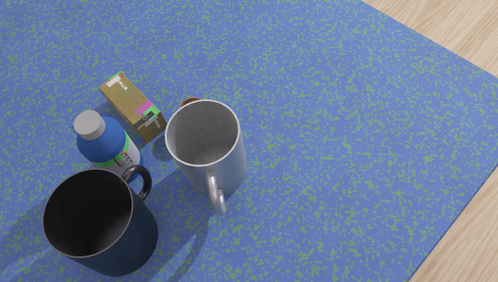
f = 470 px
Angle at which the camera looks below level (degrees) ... 62
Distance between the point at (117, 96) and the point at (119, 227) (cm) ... 17
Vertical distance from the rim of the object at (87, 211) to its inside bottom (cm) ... 9
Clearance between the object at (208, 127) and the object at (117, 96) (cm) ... 6
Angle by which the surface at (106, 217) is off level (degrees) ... 0
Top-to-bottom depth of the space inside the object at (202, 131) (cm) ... 9
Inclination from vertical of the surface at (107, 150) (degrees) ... 32
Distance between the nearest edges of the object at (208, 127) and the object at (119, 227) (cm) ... 3
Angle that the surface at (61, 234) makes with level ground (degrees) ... 89
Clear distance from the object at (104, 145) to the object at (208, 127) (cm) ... 6
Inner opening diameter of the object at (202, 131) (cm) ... 8
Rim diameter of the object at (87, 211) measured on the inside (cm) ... 9
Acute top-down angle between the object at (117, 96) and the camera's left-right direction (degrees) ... 48
